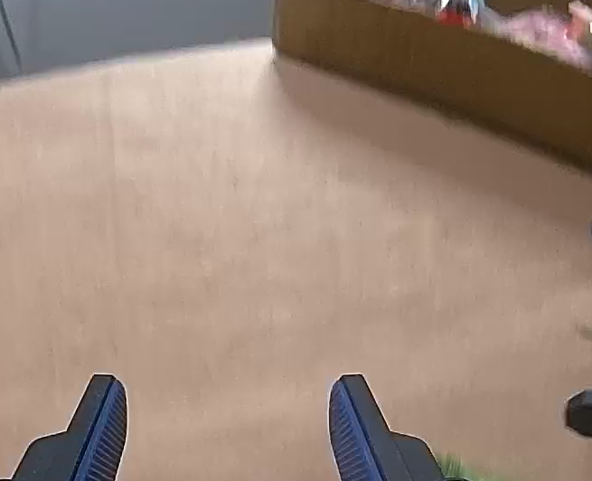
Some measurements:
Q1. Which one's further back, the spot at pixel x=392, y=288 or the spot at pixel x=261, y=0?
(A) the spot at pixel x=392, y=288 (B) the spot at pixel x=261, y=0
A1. B

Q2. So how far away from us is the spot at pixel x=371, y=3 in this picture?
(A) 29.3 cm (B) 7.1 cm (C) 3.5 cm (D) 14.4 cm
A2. A

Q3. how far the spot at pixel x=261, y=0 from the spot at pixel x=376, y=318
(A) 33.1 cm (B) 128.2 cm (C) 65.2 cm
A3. C

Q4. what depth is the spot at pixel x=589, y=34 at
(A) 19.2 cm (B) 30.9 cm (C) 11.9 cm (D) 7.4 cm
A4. B

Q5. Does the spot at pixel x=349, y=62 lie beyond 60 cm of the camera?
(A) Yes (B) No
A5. B

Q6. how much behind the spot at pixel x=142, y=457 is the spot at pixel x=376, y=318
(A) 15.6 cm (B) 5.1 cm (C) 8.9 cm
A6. B

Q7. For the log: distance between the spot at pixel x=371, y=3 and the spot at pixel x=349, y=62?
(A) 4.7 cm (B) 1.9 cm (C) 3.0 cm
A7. A

